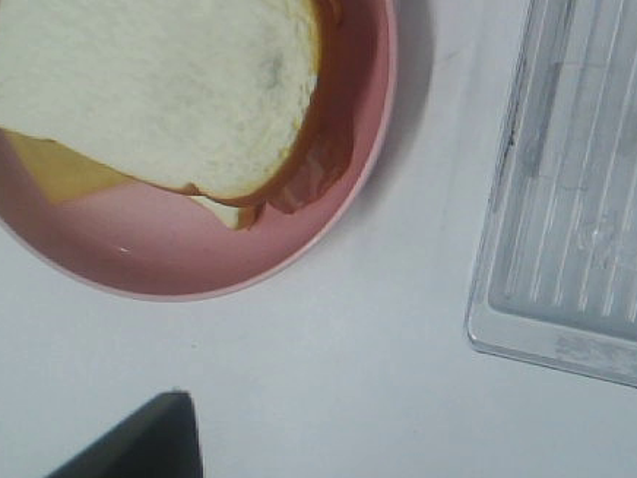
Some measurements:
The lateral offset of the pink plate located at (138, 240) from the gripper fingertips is 5.0 in to the left.
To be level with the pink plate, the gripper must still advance 8.6 in.
